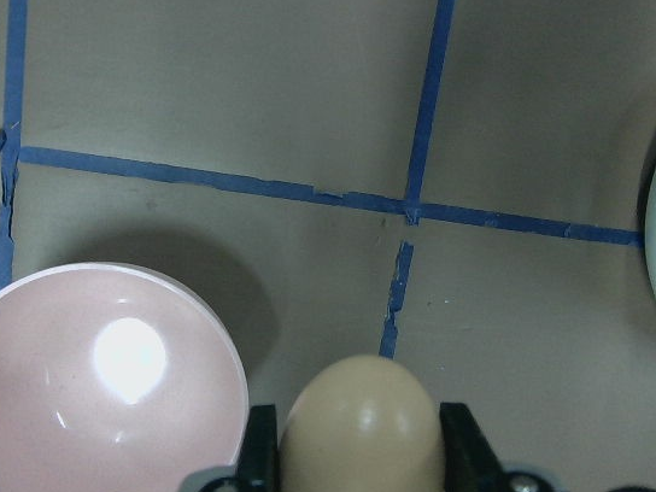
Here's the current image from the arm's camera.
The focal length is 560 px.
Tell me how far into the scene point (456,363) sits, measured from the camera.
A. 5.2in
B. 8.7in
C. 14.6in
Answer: C
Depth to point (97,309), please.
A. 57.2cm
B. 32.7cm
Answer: B
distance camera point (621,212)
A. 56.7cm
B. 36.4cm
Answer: B
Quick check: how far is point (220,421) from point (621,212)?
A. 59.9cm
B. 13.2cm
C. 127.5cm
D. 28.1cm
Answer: D
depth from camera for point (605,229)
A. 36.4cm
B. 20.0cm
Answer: A
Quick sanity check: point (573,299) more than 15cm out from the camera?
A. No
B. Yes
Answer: B
